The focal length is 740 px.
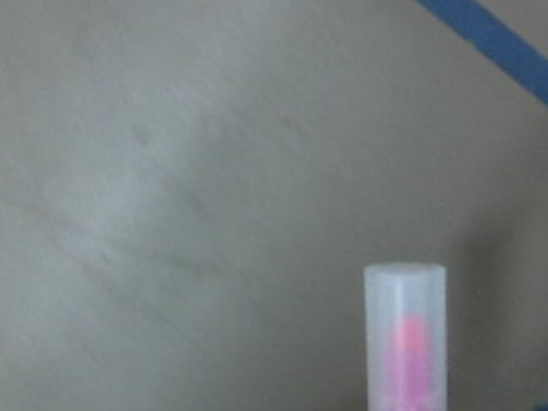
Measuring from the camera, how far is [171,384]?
23.7cm

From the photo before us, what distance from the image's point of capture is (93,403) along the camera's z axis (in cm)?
24.3

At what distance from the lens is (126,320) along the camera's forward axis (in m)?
0.237

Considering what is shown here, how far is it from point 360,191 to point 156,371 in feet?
0.285

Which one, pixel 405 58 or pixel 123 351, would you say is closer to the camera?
pixel 405 58

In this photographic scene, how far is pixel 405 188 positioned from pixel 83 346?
0.373 feet

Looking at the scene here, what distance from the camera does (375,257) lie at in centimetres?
22.2

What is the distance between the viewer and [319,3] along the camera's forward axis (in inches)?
8.52

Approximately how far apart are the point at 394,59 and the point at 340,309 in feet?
0.251

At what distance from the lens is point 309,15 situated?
8.55 inches

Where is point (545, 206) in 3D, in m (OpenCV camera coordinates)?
(0.080, 0.000, 0.211)

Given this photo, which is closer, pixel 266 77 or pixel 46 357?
pixel 266 77

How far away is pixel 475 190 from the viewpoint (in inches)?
8.44

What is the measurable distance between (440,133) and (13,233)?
0.135 m

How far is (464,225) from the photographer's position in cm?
21.6

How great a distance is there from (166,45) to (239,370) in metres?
0.101

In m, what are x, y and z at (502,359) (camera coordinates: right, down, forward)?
(0.070, 0.047, 0.219)

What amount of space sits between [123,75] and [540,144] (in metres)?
0.125

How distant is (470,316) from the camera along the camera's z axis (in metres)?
0.219

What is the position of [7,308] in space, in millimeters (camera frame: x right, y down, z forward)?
(-85, 33, 244)

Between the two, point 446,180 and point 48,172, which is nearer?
point 446,180
